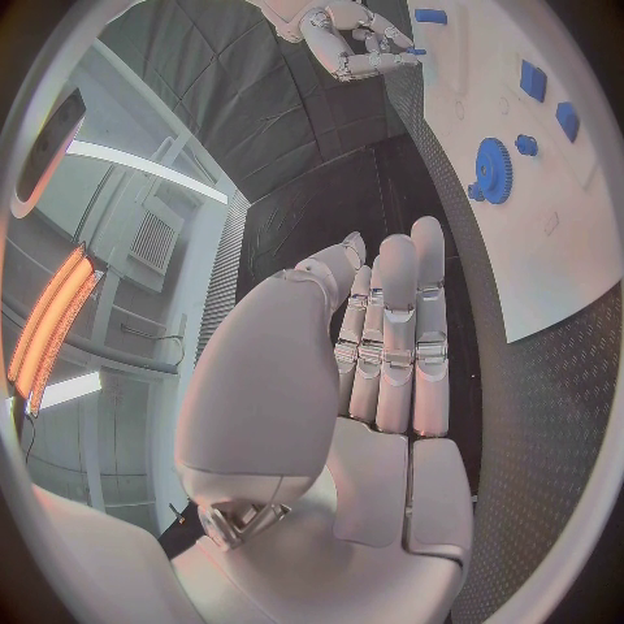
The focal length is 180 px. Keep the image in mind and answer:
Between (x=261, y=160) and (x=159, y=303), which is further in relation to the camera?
(x=159, y=303)

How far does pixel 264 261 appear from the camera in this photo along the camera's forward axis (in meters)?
1.006

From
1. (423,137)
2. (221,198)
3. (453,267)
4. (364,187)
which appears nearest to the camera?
(423,137)

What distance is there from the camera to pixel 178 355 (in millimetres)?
1333

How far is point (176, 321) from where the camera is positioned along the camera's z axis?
1445 millimetres

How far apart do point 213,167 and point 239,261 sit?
5.985 feet

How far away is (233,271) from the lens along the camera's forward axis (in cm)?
110.9

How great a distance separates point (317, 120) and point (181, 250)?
6.131 ft

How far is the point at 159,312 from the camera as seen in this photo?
151.6 cm

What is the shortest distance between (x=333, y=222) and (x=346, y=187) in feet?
0.737

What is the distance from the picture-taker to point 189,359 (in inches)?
50.38

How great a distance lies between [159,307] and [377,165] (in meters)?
2.339

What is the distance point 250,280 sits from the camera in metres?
1.014

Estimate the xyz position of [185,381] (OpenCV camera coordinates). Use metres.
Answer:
(-1.116, 0.468, 1.221)

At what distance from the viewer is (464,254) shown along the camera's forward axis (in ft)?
0.781

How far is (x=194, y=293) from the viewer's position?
4.761 feet

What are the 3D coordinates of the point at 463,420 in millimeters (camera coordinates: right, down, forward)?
(553, 321, 469)

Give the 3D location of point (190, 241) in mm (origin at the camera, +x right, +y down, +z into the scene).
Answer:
(-1490, -691, 1717)

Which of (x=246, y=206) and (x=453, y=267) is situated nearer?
(x=453, y=267)

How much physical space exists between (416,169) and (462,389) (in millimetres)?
940

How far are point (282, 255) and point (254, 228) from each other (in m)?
0.381

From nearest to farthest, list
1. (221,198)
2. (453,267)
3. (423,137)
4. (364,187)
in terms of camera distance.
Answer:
(423,137) → (453,267) → (364,187) → (221,198)

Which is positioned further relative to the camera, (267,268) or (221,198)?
(221,198)
